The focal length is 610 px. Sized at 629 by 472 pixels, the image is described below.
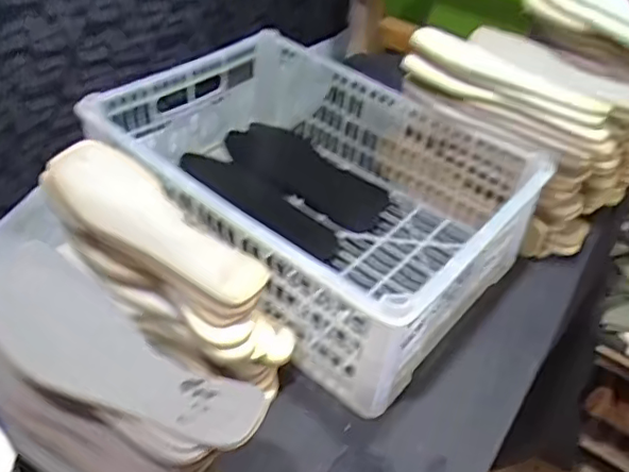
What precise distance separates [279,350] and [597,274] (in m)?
0.68

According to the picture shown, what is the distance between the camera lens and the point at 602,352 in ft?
3.26

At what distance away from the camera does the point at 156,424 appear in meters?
0.43

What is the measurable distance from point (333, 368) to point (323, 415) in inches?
1.86

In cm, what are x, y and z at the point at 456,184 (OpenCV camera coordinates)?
(17.6, -6.4, 75.4)

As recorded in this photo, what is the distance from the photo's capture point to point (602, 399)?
3.642ft

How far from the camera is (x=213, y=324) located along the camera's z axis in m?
0.50

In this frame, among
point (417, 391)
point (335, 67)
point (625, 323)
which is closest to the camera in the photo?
point (417, 391)

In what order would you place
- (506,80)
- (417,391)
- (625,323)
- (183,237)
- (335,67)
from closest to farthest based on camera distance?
1. (183,237)
2. (417,391)
3. (506,80)
4. (335,67)
5. (625,323)

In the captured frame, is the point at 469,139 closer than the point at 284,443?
No

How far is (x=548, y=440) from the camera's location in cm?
120.4

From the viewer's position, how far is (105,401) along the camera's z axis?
437 millimetres

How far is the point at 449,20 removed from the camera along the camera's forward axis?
147.6 centimetres

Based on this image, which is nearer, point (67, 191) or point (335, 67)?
point (67, 191)

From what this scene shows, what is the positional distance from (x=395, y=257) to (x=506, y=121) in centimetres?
19.9

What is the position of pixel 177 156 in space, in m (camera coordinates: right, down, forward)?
(-0.178, -0.103, 0.792)

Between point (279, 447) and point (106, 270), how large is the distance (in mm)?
225

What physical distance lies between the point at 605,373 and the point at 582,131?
580 mm

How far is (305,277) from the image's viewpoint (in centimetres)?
53.6

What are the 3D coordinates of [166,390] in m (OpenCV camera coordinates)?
(-0.110, 0.115, 0.452)

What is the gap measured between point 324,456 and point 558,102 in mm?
447

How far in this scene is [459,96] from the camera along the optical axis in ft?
2.31

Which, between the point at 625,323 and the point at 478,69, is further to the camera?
the point at 625,323
